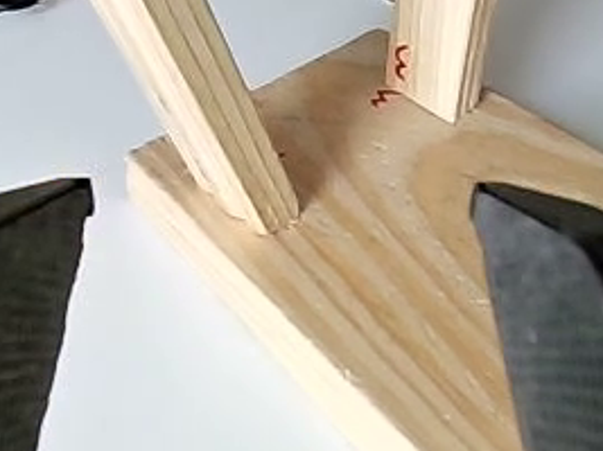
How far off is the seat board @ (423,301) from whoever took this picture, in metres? That's 0.206 metres.
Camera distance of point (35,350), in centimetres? 8.3 centimetres from the camera.
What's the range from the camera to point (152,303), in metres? 0.238 metres or so.
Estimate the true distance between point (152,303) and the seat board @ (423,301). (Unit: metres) Looks like 0.094 metres.
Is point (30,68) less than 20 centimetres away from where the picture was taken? nope
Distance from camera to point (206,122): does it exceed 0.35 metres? nope
